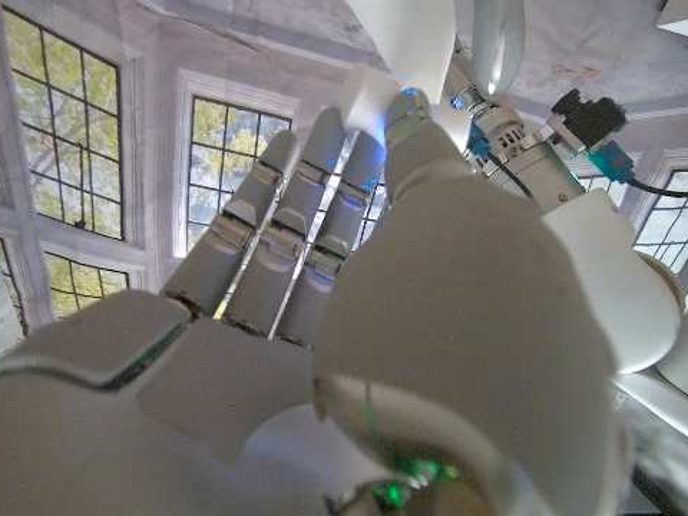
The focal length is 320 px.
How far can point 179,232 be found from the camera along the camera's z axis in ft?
1.921

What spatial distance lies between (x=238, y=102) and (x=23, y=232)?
486 mm

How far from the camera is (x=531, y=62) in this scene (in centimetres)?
61.9

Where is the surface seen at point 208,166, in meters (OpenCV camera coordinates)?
(-0.242, -0.149, 0.547)

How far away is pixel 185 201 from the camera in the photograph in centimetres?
56.3

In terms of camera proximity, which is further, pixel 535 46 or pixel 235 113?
pixel 535 46

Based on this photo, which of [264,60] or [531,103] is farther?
[531,103]

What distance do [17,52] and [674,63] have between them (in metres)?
1.141

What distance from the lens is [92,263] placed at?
589mm

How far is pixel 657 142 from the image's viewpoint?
28.80 inches

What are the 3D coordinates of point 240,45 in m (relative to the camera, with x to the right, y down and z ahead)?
(-0.166, -0.309, 0.497)

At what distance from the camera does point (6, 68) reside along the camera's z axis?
0.453 m

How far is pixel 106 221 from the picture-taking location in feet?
1.828

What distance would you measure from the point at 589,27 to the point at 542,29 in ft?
0.308

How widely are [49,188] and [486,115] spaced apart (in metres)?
0.696

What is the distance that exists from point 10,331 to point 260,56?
100.0 cm

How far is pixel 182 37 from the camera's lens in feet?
1.569

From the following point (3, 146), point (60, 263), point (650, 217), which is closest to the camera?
point (3, 146)

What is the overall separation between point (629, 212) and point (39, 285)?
1.280 m

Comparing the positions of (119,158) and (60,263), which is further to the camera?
(60,263)

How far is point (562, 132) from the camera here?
0.797 ft

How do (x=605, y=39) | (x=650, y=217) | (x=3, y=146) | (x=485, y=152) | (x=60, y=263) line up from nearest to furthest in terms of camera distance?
(x=485, y=152) < (x=3, y=146) < (x=60, y=263) < (x=605, y=39) < (x=650, y=217)

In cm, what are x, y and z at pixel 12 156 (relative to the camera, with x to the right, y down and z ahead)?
(-57.9, -16.4, 50.1)
